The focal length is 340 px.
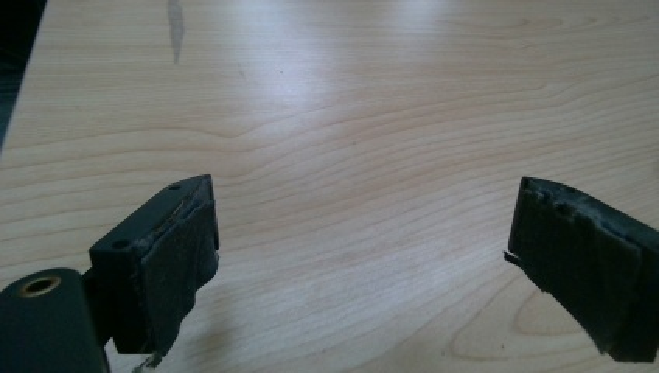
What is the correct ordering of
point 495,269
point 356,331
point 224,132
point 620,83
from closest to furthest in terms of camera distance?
point 356,331 → point 495,269 → point 224,132 → point 620,83

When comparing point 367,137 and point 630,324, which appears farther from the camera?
point 367,137

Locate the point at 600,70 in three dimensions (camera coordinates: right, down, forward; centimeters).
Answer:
(21.6, -9.3, 26.7)

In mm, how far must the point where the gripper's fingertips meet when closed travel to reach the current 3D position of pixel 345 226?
26

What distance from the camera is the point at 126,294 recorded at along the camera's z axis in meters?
0.062

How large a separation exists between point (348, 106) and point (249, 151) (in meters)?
0.064

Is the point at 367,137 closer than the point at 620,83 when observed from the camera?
Yes

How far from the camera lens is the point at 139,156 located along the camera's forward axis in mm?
144

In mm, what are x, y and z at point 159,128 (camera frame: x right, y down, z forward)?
(-79, -27, 156)

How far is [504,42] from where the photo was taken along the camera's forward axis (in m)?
0.272

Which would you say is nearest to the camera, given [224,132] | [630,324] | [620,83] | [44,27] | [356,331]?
[630,324]

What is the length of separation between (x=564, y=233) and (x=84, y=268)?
0.458 ft

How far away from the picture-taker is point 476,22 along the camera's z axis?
0.947 feet

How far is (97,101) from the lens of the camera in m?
0.160

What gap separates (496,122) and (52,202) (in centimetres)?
22.2

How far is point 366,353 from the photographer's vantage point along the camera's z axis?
0.109 meters

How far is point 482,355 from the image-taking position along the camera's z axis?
114 millimetres

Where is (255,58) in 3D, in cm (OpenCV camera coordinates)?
(-4.5, -7.8, 20.3)

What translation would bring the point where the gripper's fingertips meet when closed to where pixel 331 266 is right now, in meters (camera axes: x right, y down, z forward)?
(-0.009, 0.022, 0.012)

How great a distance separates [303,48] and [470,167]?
128mm

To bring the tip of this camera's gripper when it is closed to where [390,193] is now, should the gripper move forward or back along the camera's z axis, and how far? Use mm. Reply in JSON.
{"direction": "forward", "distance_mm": 39}

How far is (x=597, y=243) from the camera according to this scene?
6.7cm

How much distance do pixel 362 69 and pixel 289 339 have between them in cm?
16.7

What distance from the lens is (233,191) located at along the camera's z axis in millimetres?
140

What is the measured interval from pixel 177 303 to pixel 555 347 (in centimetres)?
12.6

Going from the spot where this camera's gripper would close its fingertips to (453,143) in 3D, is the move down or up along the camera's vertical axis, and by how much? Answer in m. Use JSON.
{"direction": "up", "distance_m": 0.031}
